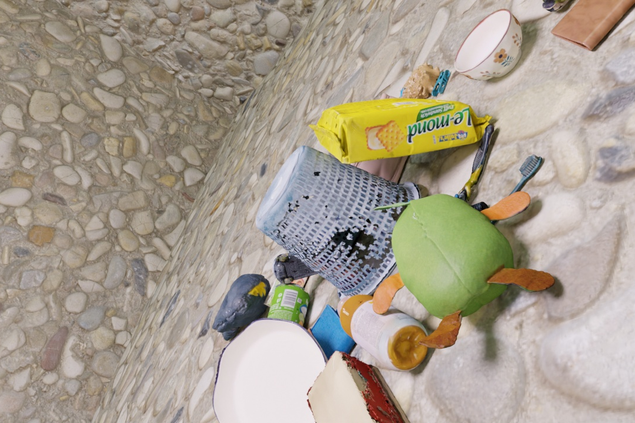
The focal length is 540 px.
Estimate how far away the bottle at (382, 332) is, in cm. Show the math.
Edge pixels: (337, 309), (426, 354)
Physical size across the view: about 13.3 cm
Size in pixels = sqrt((426 - 337)^2 + (354 - 309)^2) = 100 px
Distance from the camera = focal length * physical size / size in pixels = 540 * 13.3 / 100 = 71.8 cm
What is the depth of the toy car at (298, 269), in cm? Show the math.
Edge pixels: (273, 272), (317, 272)
Physical size across the view: about 8.1 cm
Size in pixels = 317 - 273 = 44 px
Distance from the camera = focal length * physical size / size in pixels = 540 * 8.1 / 44 = 99.4 cm
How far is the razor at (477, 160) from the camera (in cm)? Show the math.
Edge pixels: (494, 127), (460, 199)
Physical size across the view: about 11.1 cm
Size in pixels = sqrt((494 - 460)^2 + (199 - 127)^2) = 80 px
Distance from the camera = focal length * physical size / size in pixels = 540 * 11.1 / 80 = 74.9 cm
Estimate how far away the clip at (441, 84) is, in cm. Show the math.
Edge pixels: (446, 69), (434, 96)
Physical size across the view: about 5.5 cm
Size in pixels = sqrt((446 - 434)^2 + (96 - 69)^2) = 30 px
Distance from the camera = focal length * physical size / size in pixels = 540 * 5.5 / 30 = 99.0 cm
